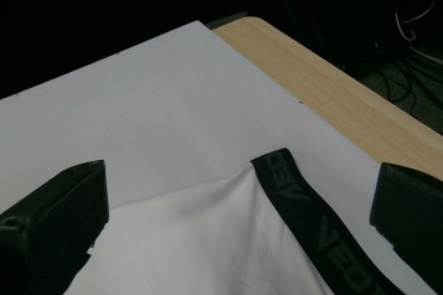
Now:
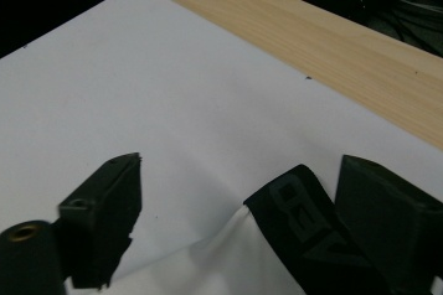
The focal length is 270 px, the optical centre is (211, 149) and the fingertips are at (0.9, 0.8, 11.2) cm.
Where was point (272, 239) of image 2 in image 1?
[262, 183]
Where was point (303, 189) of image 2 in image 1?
[283, 159]
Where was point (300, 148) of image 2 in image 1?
[287, 141]
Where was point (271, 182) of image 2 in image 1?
[267, 153]
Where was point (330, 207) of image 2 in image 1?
[296, 171]
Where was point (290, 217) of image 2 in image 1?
[274, 173]
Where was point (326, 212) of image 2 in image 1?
[294, 174]
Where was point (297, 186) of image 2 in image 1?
[280, 158]
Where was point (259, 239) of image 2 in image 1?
[256, 182]
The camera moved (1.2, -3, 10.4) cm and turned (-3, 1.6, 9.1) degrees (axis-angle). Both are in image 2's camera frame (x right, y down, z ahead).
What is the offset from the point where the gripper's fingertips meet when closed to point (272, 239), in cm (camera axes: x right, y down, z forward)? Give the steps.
Same point in image 1: (262, 183)
Lens distortion: small
Corrected for the turn = (262, 183) rotated by (3, -1.6, -9.1) degrees = (258, 161)
Disparity in y = 161 − 239 = -78 px
Pixels from centre = 161 − 149 = 12 px
Depth = (focal length × move down − pixels from centre × move ahead) / disparity = (270 × (-3) − 12 × 10.4) / (-78) = (-810 − 124.8) / (-78) = -934.8 / (-78) = 12.0 cm
Right of the camera = (x − centre x) × depth / focal length = (272 − 211) × 12.0 / 270 = 2.7 cm
Down from the camera = (y − centre y) × depth / focal length = (239 − 149) × 12.0 / 270 = 4.0 cm
From the fingertips = (right, down, depth) − fingertips = (2.7, 4.0, 12.0) − (0.9, 0.8, 11.2) = (1.8, 3.2, 0.8) cm
Between the fingers? no
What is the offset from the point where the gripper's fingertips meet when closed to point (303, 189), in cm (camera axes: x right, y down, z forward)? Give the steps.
Same point in image 1: (283, 159)
Lens distortion: small
Corrected for the turn = (283, 159) rotated by (3, -1.6, -9.1) degrees = (275, 134)
Disparity in y = 134 − 189 = -55 px
Pixels from centre = 134 − 149 = -15 px
Depth = (focal length × move down − pixels from centre × move ahead) / disparity = (270 × (-3) − (-15) × 10.4) / (-55) = (-810 − (-156)) / (-55) = -654 / (-55) = 11.9 cm
Right of the camera = (x − centre x) × depth / focal length = (303 − 211) × 11.9 / 270 = 4.1 cm
Down from the camera = (y − centre y) × depth / focal length = (189 − 149) × 11.9 / 270 = 1.8 cm
From the fingertips = (right, down, depth) − fingertips = (4.1, 1.8, 11.9) − (0.9, 0.8, 11.2) = (3.2, 1.0, 0.7) cm
Between the fingers? maybe
